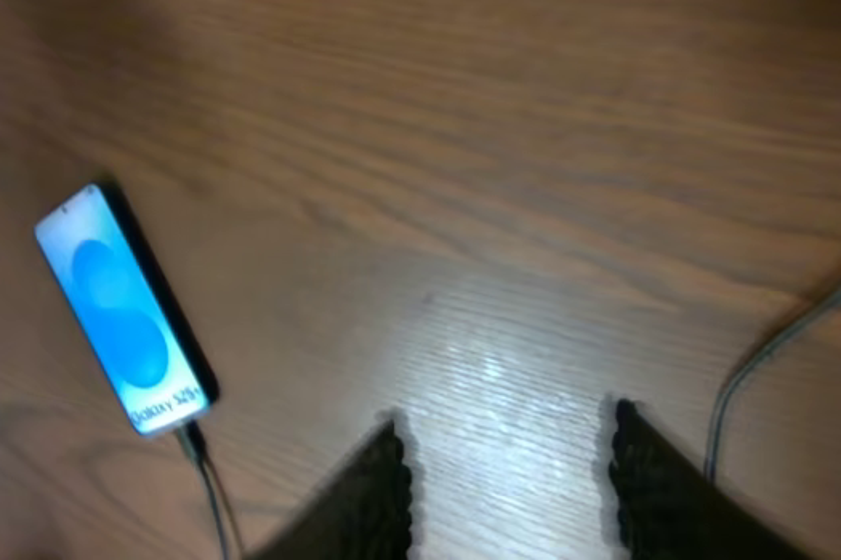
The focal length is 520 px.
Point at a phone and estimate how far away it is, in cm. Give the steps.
Location: (98, 253)
Edge pixels: (71, 199), (182, 422)
Apparent span = √((182 − 71)² + (422 − 199)²) = 249 px
Actual span ≈ 15.6 cm
Distance from the camera = focal length × actual span ÷ apparent span = 520 × 15.6 ÷ 249 = 32.6 cm
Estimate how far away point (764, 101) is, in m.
0.216
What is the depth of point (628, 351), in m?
0.251
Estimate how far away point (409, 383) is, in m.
0.288
